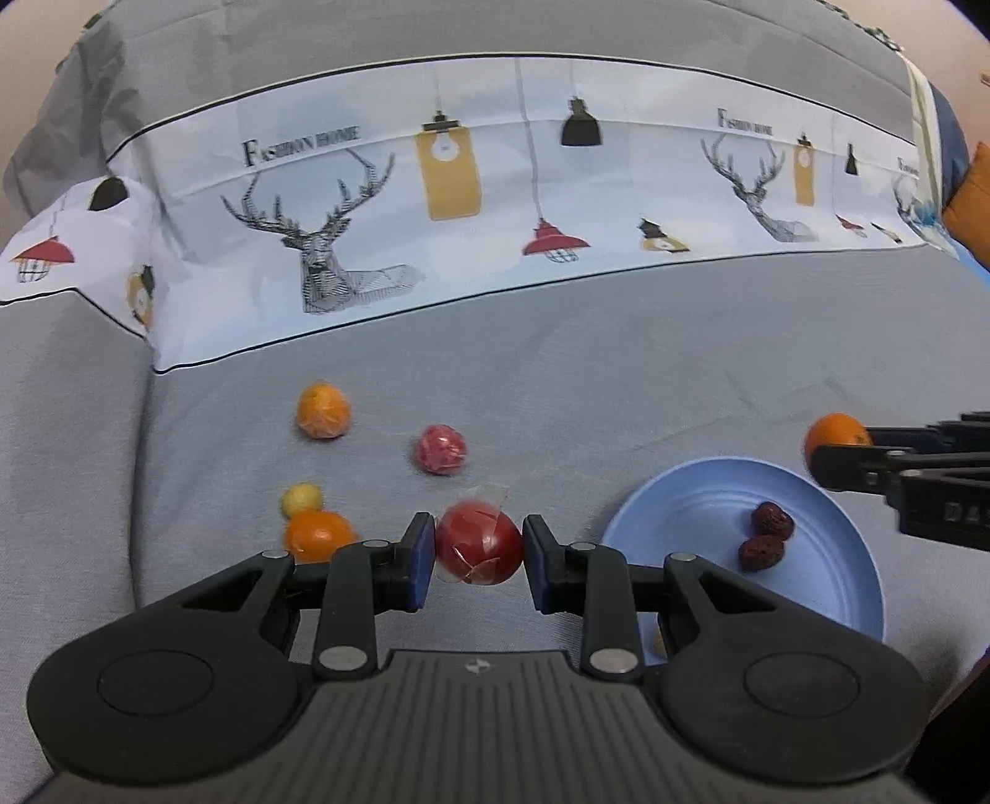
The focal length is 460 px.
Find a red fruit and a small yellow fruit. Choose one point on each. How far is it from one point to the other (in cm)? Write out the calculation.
Red fruit: at (479, 545), depth: about 14.6 cm
Small yellow fruit: at (304, 495), depth: about 26.5 cm
Offset in the image plane: about 10.9 cm
Depth offset = 26.5 - 14.6 = 11.9 cm
Distance = sqrt(offset in the image plane^2 + depth offset^2) = sqrt(10.9^2 + 11.9^2) = 16.1 cm
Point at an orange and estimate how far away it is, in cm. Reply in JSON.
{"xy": [314, 534], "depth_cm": 24.2}
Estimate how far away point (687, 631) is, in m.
0.070
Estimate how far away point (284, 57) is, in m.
0.340
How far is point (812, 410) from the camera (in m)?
0.326
